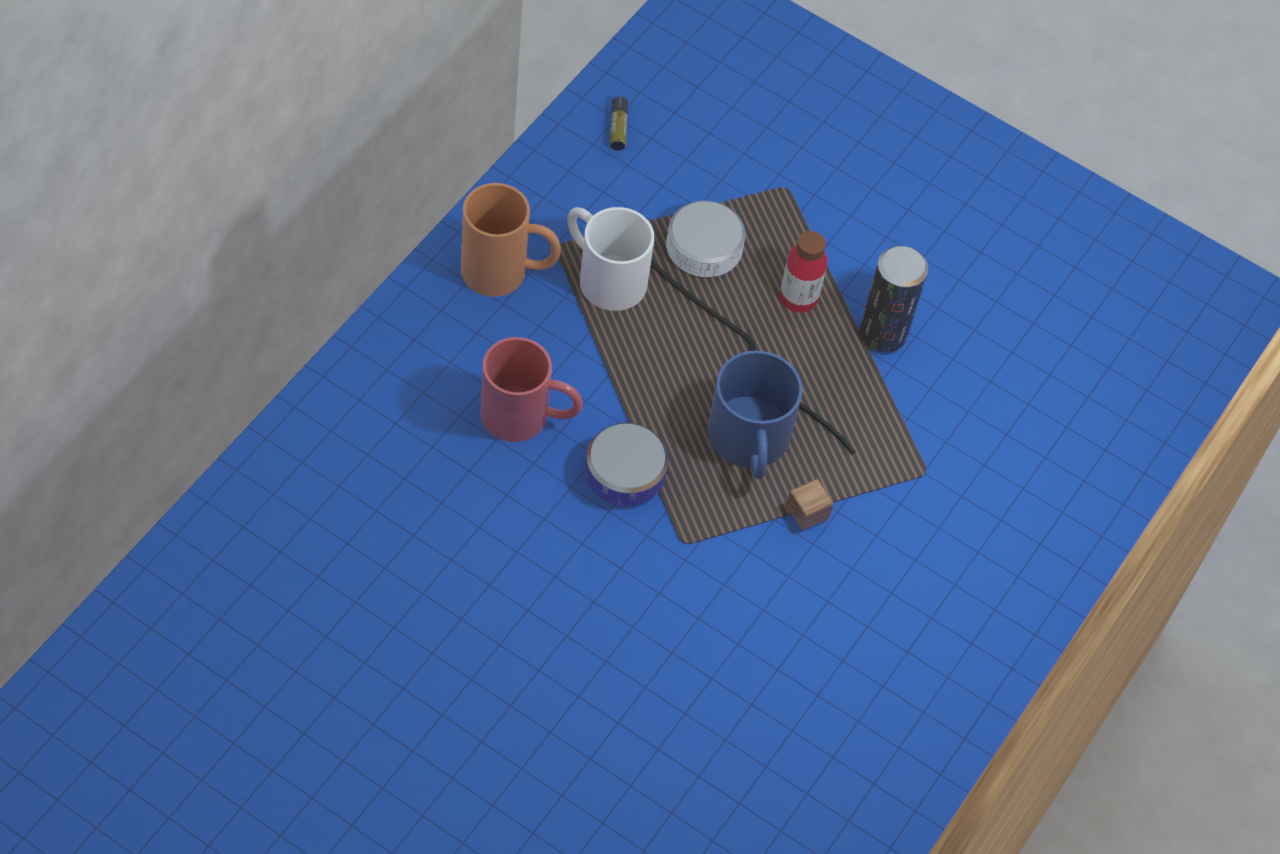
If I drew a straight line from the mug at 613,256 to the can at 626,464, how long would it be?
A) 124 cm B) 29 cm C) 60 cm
B)
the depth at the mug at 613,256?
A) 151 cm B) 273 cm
B)
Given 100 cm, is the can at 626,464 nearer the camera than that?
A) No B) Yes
A)
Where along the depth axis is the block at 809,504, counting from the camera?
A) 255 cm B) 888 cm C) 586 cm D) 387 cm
A)
